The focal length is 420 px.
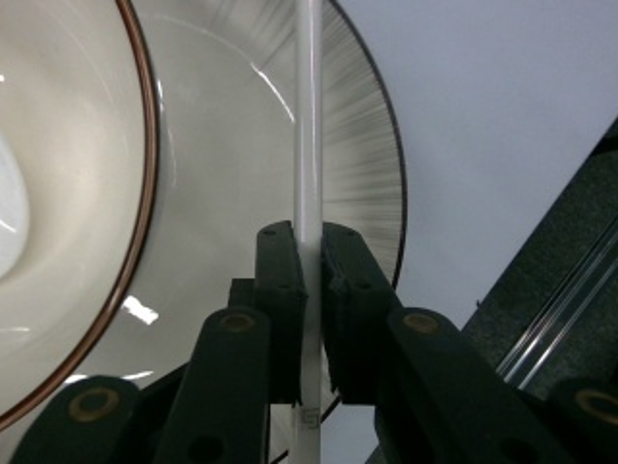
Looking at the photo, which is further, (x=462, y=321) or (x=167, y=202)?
(x=462, y=321)

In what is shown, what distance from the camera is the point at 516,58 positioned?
0.167m

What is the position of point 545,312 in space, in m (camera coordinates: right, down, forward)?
(0.501, 0.171, 0.941)

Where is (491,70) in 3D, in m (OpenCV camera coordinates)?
(0.068, -0.061, 0.165)

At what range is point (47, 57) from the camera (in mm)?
107

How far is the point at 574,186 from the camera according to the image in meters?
0.929

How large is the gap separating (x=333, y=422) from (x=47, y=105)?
0.472ft

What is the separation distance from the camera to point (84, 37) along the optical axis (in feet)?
0.332

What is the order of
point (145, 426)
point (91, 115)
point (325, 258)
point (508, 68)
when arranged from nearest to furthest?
point (145, 426)
point (325, 258)
point (91, 115)
point (508, 68)

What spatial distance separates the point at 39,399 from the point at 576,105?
201 mm

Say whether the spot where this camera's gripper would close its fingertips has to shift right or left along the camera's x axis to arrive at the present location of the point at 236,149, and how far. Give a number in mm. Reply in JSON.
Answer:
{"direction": "left", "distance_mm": 22}

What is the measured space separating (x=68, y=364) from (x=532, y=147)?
17.3 cm

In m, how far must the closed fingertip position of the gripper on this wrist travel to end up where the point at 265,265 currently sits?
0.032

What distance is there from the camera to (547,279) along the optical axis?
93.6cm

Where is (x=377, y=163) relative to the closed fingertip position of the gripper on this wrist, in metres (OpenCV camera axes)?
(0.022, -0.027, 0.018)

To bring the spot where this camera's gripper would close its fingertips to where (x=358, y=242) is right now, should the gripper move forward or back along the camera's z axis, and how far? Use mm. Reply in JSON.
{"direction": "back", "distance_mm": 20}

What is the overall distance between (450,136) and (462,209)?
1.11 inches

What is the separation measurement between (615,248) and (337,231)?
1.085 meters

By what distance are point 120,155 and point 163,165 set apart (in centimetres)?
1.9

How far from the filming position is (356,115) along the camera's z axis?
0.425 ft

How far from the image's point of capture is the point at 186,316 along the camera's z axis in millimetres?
137

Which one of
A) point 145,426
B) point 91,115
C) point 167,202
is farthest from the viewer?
point 167,202

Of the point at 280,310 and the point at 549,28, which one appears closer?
the point at 280,310

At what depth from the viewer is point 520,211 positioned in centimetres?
17.2

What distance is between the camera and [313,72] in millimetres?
92

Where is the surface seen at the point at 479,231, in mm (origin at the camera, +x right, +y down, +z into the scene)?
(65, 0, 169)

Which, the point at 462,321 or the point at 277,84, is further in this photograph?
the point at 462,321
